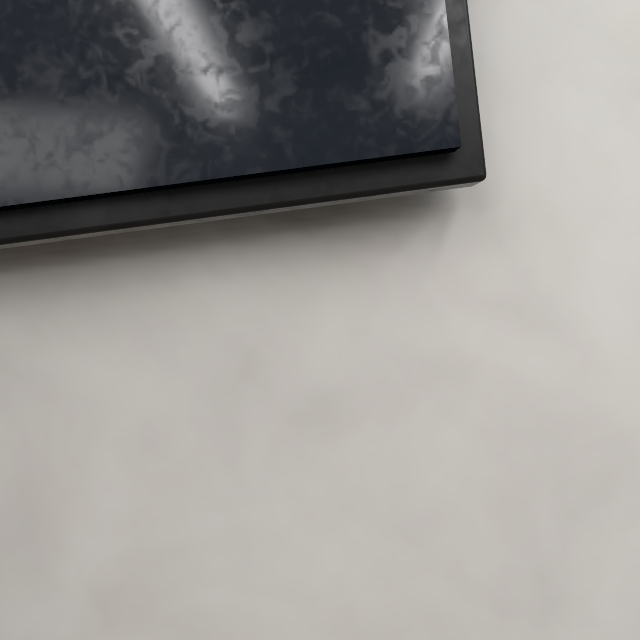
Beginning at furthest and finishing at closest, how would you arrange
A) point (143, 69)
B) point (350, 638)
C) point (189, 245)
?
point (350, 638), point (189, 245), point (143, 69)

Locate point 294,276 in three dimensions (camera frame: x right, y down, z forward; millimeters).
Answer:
(-45, -77, 1050)

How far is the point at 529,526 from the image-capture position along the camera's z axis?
1.104 m

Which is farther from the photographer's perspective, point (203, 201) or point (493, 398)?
point (493, 398)

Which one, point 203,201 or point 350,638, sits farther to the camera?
point 350,638

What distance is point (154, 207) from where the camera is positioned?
35.96 inches

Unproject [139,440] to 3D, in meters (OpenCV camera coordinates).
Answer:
(-0.325, 0.217, 1.061)

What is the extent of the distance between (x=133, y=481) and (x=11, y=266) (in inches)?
17.16

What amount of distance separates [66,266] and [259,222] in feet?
1.135

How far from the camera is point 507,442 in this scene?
1.090m

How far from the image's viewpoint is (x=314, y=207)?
1043 millimetres

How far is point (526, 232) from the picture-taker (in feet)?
3.485

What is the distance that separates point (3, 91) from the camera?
0.853 meters

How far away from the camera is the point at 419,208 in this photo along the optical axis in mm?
1051

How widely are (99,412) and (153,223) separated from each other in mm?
368

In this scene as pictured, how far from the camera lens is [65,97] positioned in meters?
0.857

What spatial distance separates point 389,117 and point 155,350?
1.835 feet

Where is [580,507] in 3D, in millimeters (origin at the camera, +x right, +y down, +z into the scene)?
(488, 352, 1106)

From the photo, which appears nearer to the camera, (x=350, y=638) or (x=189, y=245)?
(x=189, y=245)

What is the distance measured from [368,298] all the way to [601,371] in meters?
0.453

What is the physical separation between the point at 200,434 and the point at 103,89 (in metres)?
0.588

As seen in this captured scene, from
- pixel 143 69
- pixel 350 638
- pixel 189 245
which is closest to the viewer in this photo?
pixel 143 69

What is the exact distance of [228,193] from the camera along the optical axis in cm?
91.7
